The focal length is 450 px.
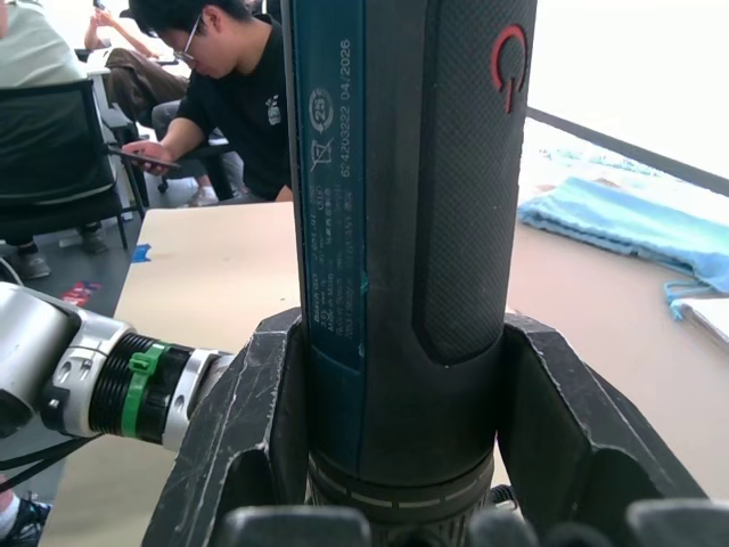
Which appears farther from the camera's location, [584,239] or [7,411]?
[584,239]

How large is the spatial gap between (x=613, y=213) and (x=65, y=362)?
2.184 ft

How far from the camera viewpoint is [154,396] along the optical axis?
0.754 ft

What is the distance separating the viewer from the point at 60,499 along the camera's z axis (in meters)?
0.274

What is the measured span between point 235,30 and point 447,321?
3.619 ft

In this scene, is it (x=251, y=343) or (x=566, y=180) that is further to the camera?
(x=566, y=180)

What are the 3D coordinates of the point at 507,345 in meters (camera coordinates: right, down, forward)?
(0.024, 0.014, 0.080)

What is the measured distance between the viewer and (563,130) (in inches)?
40.37

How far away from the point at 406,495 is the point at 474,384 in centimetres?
2.3

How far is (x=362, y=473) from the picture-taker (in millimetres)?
77

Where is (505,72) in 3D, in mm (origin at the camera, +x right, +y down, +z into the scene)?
(18, -26, 60)

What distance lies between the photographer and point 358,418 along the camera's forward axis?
2.91 inches

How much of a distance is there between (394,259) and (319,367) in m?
0.025

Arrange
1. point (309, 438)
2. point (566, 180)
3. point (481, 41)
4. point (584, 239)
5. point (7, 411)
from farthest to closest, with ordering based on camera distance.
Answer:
point (566, 180) → point (584, 239) → point (7, 411) → point (309, 438) → point (481, 41)

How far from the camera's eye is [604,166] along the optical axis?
2.929 ft

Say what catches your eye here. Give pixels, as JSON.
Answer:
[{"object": "person", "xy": [222, 92]}]

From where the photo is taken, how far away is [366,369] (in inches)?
2.76

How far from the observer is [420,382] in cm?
7.0
